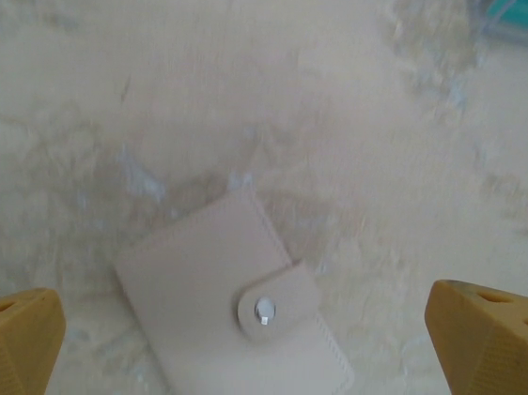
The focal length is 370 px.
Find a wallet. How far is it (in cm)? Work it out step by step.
Location: (225, 308)
Opposite edges: (157, 355), (312, 280)
Apparent size = √((312 − 157)² + (355 − 280)²) = 172 px
True size ≈ 8.5 cm
Distance = focal length × true size / apparent size = 370 × 8.5 / 172 = 18.3 cm
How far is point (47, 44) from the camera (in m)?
0.197
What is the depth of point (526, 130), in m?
0.267
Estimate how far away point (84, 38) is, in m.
0.203
